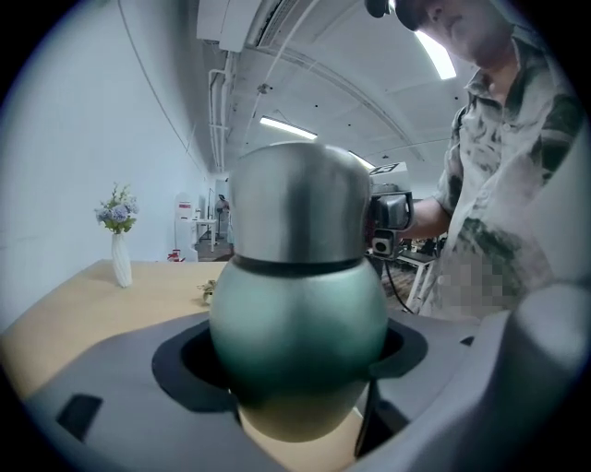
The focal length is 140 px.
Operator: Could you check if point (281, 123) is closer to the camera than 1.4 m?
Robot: no
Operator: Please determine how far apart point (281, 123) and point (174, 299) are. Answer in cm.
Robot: Looks like 340.4 cm.
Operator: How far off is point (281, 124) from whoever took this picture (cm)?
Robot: The camera is 253.0 cm from point (281, 124).
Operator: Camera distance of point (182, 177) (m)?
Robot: The camera is 2.246 m from point (182, 177).
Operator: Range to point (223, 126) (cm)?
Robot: 239.9 cm, roughly.
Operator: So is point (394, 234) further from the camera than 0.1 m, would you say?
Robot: yes
